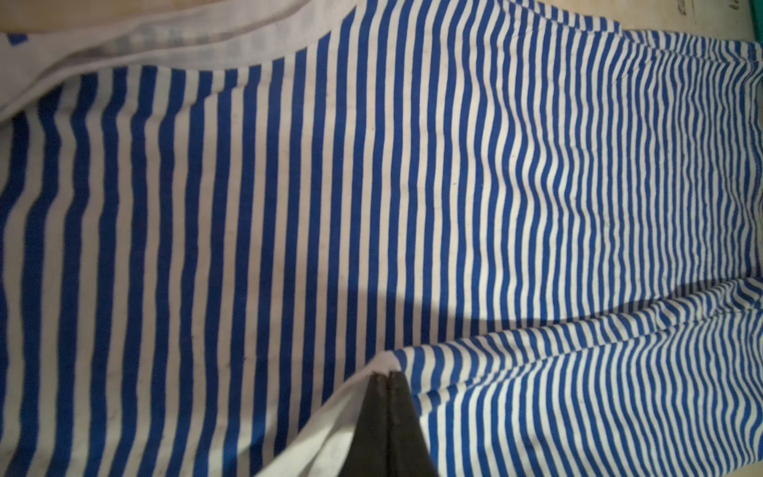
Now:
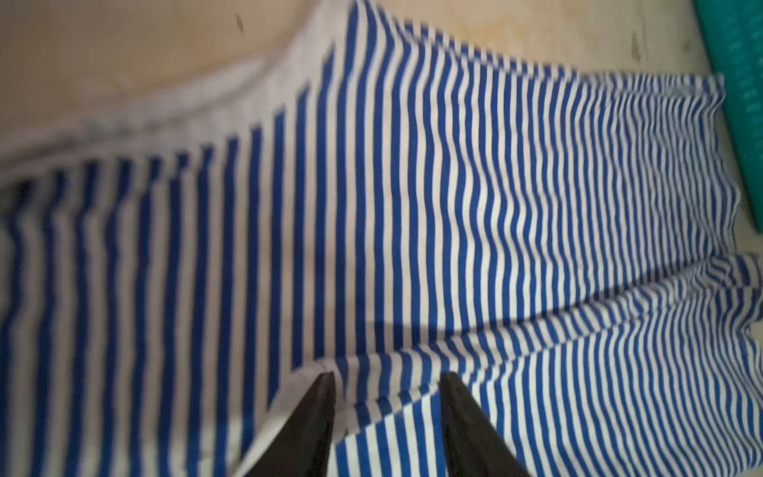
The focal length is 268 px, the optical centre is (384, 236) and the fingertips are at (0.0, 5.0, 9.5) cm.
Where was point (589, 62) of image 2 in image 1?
[632, 17]
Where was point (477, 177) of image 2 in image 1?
[512, 124]
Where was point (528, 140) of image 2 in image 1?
[564, 92]
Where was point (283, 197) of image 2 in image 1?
[324, 125]
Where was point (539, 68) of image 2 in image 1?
[581, 19]
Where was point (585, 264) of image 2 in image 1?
[612, 222]
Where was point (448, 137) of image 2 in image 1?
[485, 81]
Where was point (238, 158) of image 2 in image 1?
[283, 81]
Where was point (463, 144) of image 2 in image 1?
[500, 89]
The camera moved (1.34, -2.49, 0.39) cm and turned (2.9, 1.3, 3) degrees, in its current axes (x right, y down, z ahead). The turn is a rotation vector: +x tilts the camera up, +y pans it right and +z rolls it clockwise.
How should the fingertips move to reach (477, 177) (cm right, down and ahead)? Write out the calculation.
In image 1: (512, 124)
Lens distortion: small
Without the rotation = (512, 124) rotated by (-2.9, -1.3, -3) degrees = (497, 135)
Parallax in y = 135 − 177 = -42 px
Pixels from centre = 135 − 236 = -101 px
Depth = (focal length × move down − pixels from centre × move ahead) / parallax = (268 × (-2.49) − (-101) × 0.39) / (-42) = (-667.32 − (-39.39)) / (-42) = -627.93 / (-42) = 15.0 cm
Right of the camera ≈ 5.2 cm
Down from the camera ≈ -3.1 cm
Offset = (right, down, depth) − fingertips = (5.2, -3.1, 15.0) − (0.0, 5.0, 9.5) = (5.2, -8.1, 5.5) cm
Between the fingers? no
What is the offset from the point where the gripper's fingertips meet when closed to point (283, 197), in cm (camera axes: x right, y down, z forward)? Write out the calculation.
In image 1: (324, 125)
Lens distortion: small, but non-square pixels can throw off triangulation
Estimated depth ≈ 12.4 cm
Right of the camera = (x − centre x) × depth / focal length = (283 − 384) × 12.4 / 268 = -4.7 cm
Down from the camera = (y − centre y) × depth / focal length = (197 − 236) × 12.4 / 268 = -1.8 cm
Offset = (right, down, depth) − fingertips = (-4.7, -1.8, 12.4) − (0.0, 5.0, 9.5) = (-4.7, -6.8, 2.9) cm
Between the fingers? no
